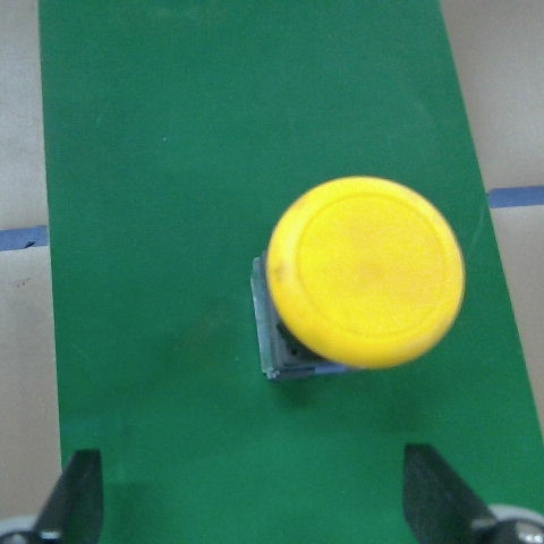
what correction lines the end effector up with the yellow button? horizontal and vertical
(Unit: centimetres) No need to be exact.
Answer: 2 cm right and 6 cm up
